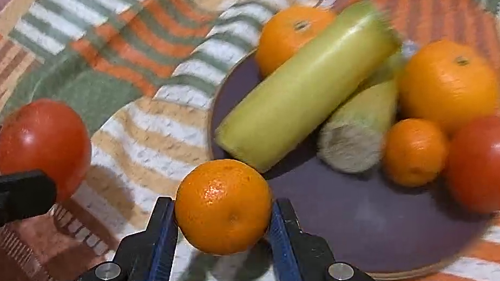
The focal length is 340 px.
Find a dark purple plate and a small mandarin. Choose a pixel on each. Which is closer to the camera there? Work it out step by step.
Dark purple plate: at (370, 229), depth ≈ 15.4 cm
Small mandarin: at (223, 206), depth ≈ 10.3 cm
Depths: 10.3 < 15.4
Closer to the camera: small mandarin
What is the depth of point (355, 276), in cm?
7.4
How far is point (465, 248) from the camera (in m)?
0.121
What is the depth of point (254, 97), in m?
0.169
